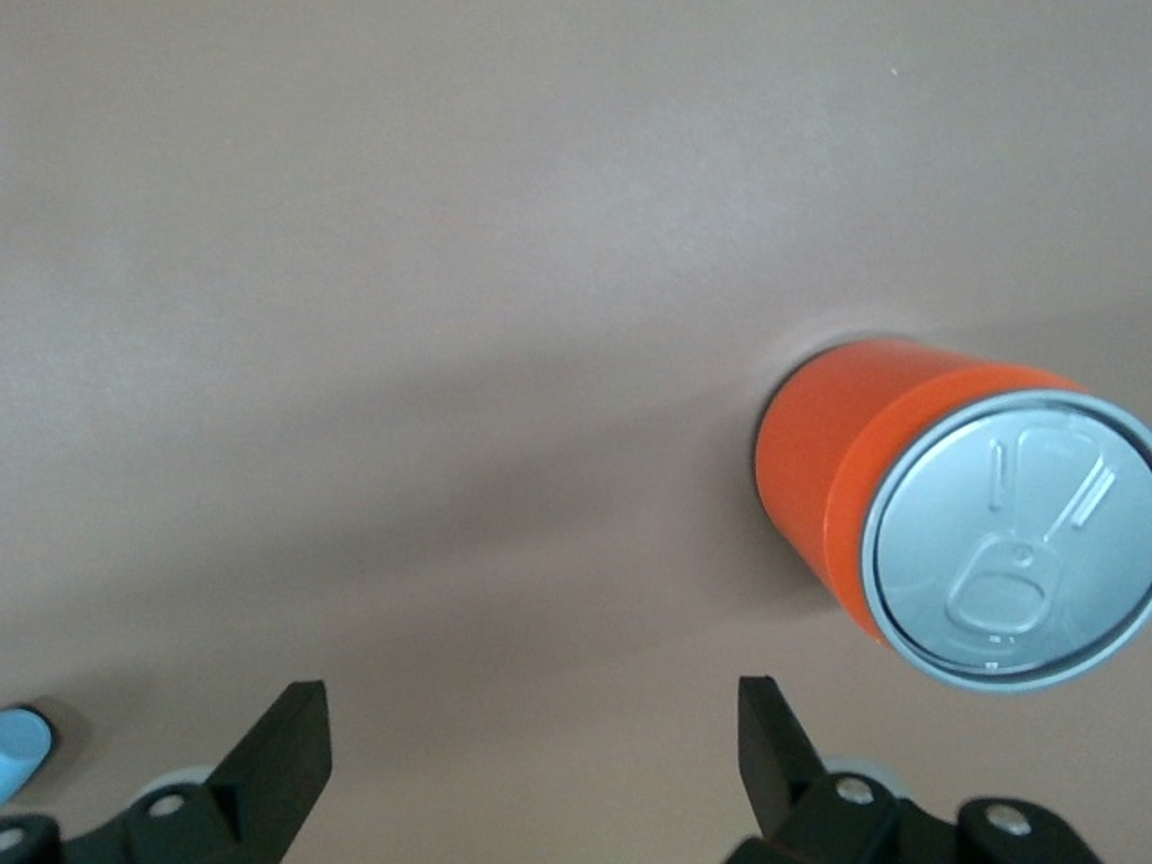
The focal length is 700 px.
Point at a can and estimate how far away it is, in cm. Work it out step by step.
Location: (965, 495)
Endpoints: (922, 671), (990, 360)
Size in pixels = √((990 - 922)² + (671 - 360)²) = 318 px
True size ≈ 17.3 cm
Depth = focal length × true size / size in pixels = 700 × 17.3 / 318 = 38.1 cm
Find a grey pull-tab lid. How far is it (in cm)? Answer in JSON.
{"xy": [1005, 549], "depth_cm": 35.9}
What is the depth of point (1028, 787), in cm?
63.0
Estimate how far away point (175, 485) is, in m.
0.564
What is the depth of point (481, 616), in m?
0.591
